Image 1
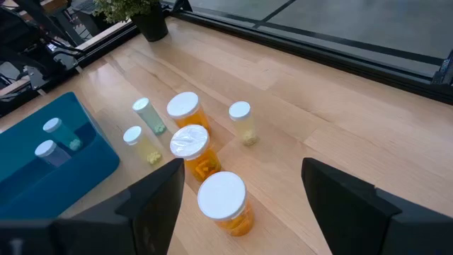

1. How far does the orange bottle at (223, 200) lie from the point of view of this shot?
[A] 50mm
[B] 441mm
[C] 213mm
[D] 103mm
C
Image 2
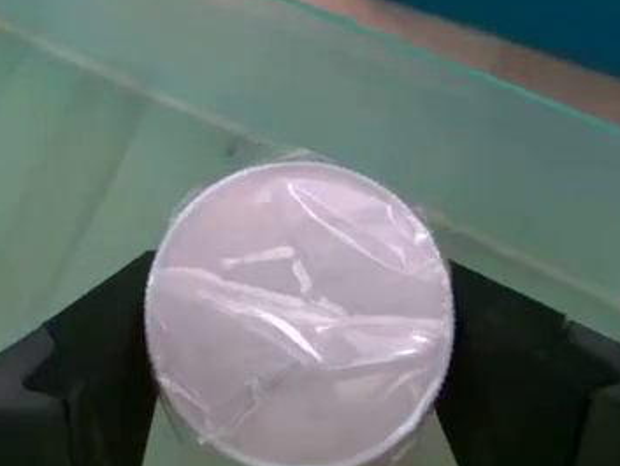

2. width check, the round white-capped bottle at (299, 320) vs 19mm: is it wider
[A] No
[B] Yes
B
